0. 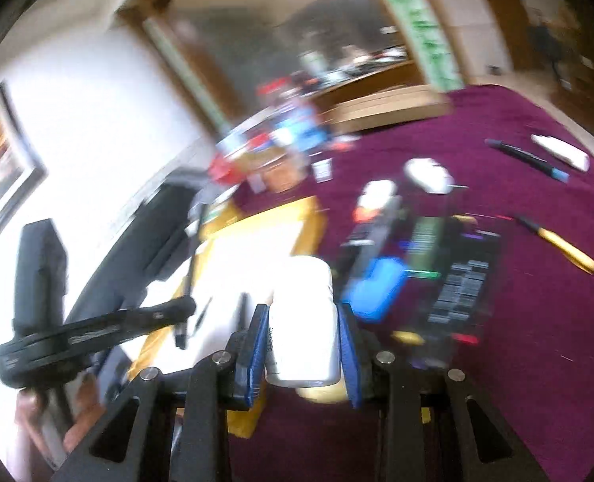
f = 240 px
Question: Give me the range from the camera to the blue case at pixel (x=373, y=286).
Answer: 219 mm

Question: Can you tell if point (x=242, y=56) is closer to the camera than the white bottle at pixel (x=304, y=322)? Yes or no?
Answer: no

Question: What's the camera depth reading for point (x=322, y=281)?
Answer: 122 mm

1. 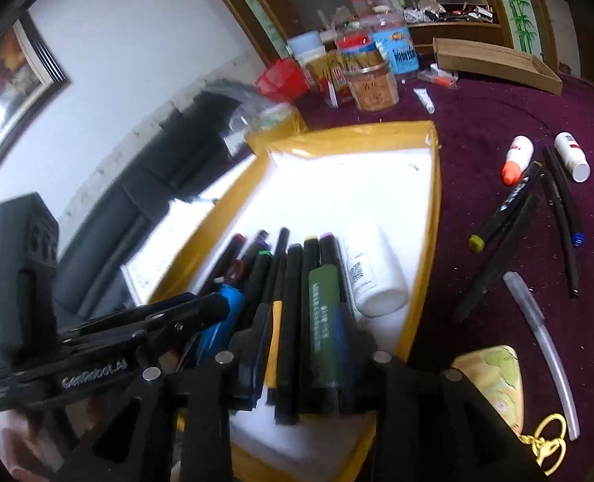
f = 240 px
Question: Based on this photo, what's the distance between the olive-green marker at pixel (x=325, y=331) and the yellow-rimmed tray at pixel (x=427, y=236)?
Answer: 80 mm

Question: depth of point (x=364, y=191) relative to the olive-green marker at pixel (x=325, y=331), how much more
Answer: 105 mm

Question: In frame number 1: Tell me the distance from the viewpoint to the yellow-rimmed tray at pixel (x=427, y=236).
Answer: 127 mm

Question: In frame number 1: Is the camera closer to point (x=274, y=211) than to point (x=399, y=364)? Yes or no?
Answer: no

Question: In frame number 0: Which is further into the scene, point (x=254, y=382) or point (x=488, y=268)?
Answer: point (x=488, y=268)

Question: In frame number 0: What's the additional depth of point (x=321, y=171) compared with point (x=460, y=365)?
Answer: 366 mm

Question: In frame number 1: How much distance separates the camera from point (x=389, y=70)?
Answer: 304 mm

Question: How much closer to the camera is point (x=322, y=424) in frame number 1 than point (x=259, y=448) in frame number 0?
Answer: 42 mm

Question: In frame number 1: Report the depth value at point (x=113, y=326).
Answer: 130 mm

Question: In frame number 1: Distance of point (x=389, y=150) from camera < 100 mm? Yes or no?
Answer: no

